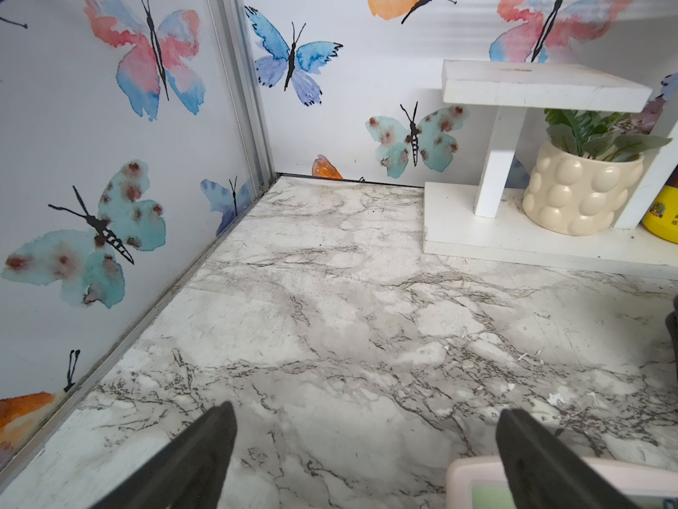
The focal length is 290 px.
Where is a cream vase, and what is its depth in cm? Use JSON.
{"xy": [576, 191], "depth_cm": 29.8}
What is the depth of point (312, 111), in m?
0.454
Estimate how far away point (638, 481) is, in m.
0.139
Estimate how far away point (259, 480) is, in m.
0.172
